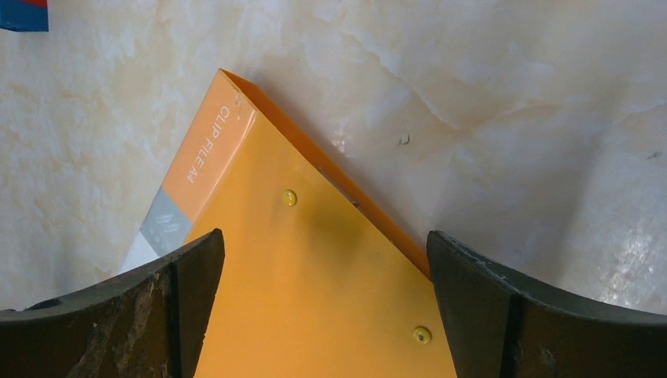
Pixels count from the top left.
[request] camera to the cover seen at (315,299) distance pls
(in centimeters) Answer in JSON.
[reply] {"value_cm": 17.1}
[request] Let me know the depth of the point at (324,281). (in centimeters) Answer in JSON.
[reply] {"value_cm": 16.7}
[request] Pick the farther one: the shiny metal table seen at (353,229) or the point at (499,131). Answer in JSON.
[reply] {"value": null}
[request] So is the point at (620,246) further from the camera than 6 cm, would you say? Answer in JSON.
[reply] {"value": true}
